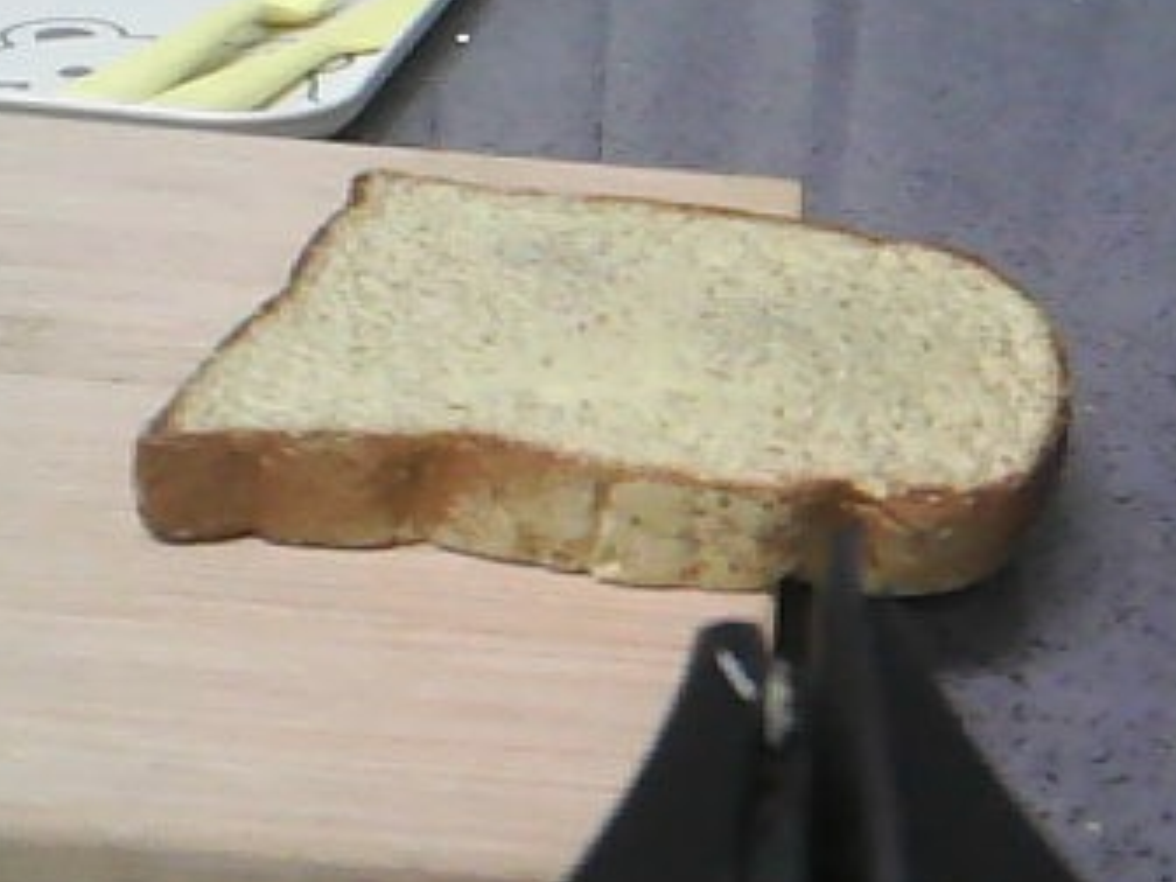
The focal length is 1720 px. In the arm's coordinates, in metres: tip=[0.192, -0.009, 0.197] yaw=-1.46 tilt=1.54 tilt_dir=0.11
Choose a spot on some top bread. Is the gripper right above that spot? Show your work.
Top bread: pixel (617, 386)
Where the gripper would land: below the picture
Error right in the picture ~ -0.029 m
Error up in the picture ~ 0.158 m
Picture right, in the arm's axes = (cos(yaw), sin(yaw)) = (cos(-1.46), sin(-1.46)) = (0.111, -0.994)
Picture up, in the arm's axes = (-sin(yaw), cos(yaw)) = (0.994, 0.111)
Move = error right * picture right + error up * picture up = -0.029 * (0.111, -0.994) + 0.158 * (0.994, 0.111) = (0.154, 0.046) m
Target = tip + move = (0.192, -0.009) + (0.154, 0.046) = (0.346, 0.037) m
Length of the move = sqrt(0.154**2 + 0.046**2) = 0.161 m
Lined up (within 0.02 m)? 0.161 >= 0.02, so no
